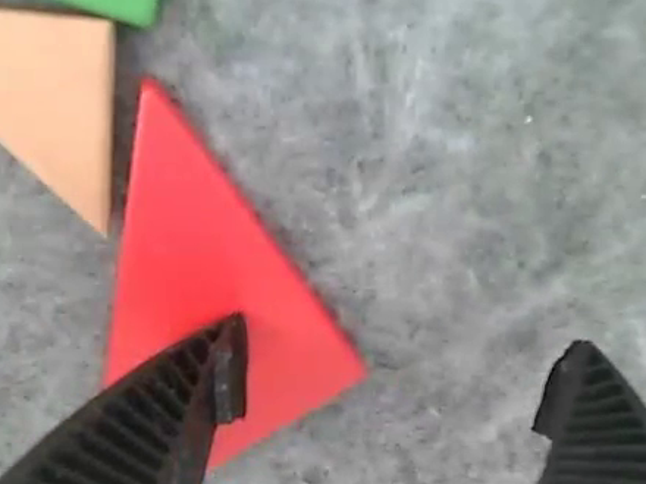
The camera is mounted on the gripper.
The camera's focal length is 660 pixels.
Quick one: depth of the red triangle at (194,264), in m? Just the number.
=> 0.114
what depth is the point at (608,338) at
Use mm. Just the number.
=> 139
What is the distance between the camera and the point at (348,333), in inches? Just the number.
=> 5.1
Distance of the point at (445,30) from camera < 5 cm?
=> No
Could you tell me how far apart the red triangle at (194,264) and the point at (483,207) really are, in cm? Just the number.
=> 5.3
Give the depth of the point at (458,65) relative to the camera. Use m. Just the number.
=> 0.110
